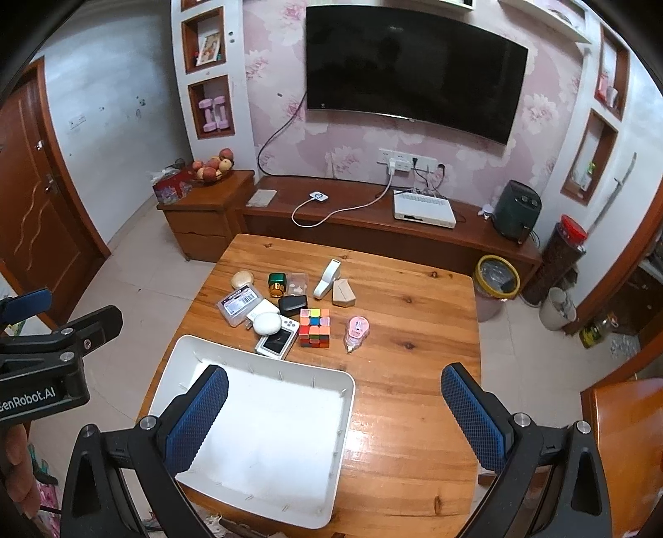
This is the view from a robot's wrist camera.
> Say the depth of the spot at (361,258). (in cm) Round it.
61 cm.
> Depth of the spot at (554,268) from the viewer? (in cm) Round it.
105 cm.
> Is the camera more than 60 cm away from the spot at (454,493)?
No.
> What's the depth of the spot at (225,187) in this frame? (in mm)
1183 mm.
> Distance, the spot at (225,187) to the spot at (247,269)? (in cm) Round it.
87 cm.
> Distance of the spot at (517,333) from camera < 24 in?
No.
